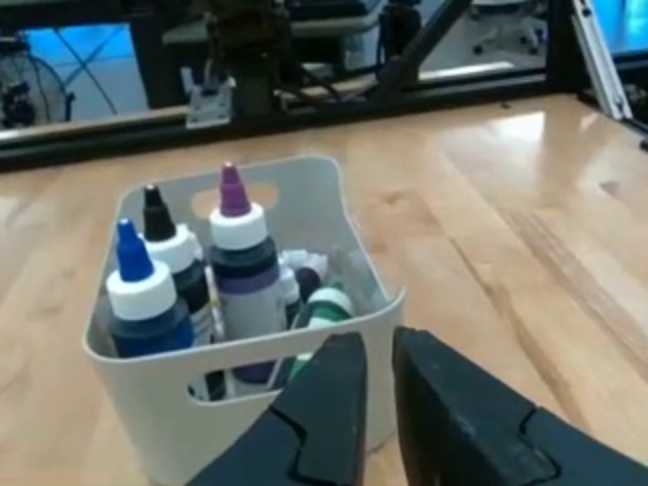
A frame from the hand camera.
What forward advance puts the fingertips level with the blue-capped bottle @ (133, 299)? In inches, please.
5.6 inches.

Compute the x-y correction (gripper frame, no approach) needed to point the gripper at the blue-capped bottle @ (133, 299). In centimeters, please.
8.3 centimeters left, 6.0 centimeters down.

